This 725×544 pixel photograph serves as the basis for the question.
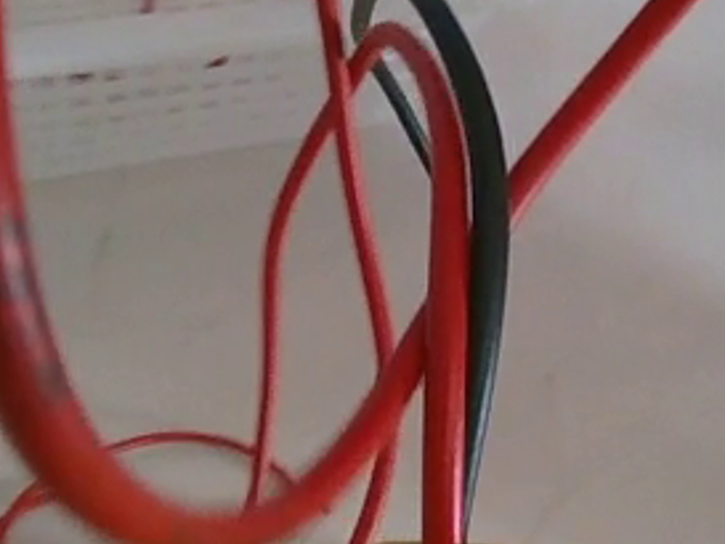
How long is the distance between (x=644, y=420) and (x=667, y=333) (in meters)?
0.040

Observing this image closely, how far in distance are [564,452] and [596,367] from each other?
38 mm

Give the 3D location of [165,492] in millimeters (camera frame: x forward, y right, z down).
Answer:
(326, -59, 67)

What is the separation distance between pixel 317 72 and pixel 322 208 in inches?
2.44

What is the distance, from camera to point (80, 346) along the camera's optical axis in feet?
1.150

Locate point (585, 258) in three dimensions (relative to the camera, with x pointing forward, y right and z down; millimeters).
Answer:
(403, 87, -5)

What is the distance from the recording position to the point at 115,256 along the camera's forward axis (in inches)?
14.62

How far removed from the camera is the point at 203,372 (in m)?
0.351

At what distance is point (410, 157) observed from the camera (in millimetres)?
417

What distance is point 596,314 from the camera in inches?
15.31

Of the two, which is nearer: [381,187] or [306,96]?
[306,96]

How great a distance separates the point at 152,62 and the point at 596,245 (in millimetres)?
196

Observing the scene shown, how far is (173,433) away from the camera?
33.6 cm

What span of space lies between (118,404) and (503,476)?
0.127 meters

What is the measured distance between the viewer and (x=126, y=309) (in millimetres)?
361

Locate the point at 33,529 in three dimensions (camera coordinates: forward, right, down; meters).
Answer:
(0.314, -0.096, 0.075)

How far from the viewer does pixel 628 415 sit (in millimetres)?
366

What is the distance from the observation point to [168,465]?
1.087 feet

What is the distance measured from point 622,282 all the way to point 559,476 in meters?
0.089
